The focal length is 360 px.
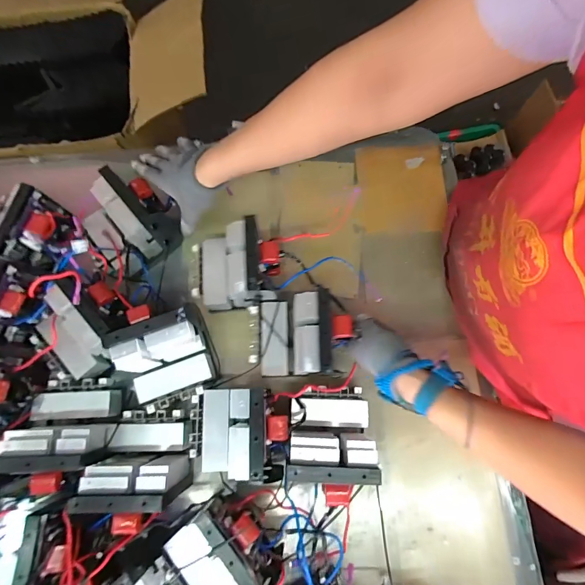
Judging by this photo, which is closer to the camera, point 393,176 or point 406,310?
point 406,310

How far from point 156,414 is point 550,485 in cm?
43.4

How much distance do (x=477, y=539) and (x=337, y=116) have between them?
558 mm

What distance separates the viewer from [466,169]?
116.0 centimetres

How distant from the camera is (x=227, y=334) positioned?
22.13 inches

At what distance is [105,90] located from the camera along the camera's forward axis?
98.5cm

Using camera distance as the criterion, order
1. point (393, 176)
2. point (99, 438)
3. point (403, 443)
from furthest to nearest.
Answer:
point (393, 176)
point (403, 443)
point (99, 438)

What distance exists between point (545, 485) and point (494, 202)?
0.820 ft

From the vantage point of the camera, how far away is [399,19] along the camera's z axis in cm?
28.5

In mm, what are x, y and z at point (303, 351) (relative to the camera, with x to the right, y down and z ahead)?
(13, 73, 453)

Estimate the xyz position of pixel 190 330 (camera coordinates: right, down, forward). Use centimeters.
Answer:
(-13.1, 4.9, 46.3)

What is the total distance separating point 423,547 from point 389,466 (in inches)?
4.14

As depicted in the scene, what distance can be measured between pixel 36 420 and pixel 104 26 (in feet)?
3.666

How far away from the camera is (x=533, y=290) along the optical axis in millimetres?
260

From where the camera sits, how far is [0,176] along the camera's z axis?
2.016 ft

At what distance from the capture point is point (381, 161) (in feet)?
2.013

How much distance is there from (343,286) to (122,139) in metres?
0.692

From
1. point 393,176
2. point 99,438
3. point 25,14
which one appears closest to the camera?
point 99,438

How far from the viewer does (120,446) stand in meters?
0.467

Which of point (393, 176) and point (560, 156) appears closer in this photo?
point (560, 156)

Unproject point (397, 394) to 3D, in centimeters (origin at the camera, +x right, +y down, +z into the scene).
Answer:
(11.6, 11.4, 40.3)

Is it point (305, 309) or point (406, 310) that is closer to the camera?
point (305, 309)

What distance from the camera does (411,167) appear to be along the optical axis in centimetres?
62.4
